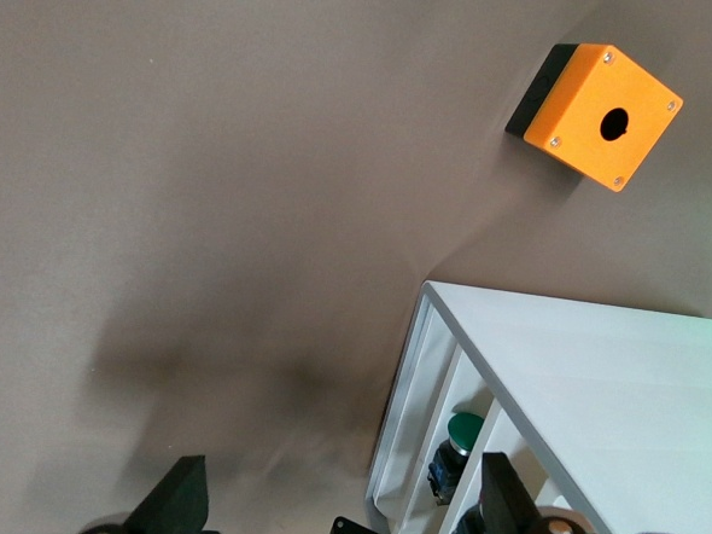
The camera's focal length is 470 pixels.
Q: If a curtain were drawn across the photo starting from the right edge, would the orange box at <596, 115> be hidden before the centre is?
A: Yes
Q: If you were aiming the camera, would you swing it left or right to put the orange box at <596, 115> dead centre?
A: Right
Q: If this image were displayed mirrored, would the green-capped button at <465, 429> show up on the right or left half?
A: Left
